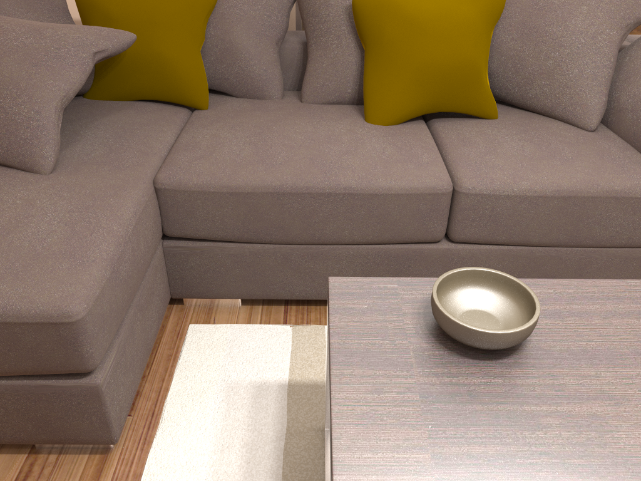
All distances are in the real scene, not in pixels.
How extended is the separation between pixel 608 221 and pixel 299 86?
1.48 m

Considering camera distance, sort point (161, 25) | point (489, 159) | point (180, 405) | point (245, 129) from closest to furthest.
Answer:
point (180, 405), point (489, 159), point (245, 129), point (161, 25)

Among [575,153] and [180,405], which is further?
[575,153]

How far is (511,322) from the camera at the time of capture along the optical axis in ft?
3.90

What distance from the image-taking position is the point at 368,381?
3.49 ft

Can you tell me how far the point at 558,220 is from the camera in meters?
1.88

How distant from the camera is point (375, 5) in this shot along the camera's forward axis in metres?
2.14

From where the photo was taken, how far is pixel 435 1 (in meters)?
2.17

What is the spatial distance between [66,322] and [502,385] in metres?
0.97

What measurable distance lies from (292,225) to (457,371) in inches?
36.6

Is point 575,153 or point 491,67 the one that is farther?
point 491,67

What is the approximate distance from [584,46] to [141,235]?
68.3 inches

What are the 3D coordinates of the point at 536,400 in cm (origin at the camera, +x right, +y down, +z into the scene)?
(40, 30, 103)

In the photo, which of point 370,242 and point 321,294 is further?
point 321,294

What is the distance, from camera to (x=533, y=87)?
222 cm

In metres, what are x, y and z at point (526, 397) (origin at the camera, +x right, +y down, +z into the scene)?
(0.39, 0.29, 1.04)

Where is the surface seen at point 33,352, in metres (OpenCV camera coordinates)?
(-0.69, 0.27, 1.33)

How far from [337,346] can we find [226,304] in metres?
1.05

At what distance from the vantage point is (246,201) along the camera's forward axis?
1.84 metres

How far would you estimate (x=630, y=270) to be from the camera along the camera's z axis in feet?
6.56

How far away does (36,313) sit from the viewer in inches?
50.4

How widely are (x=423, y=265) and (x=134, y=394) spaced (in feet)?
3.44

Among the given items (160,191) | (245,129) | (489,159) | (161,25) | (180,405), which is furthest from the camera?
(161,25)
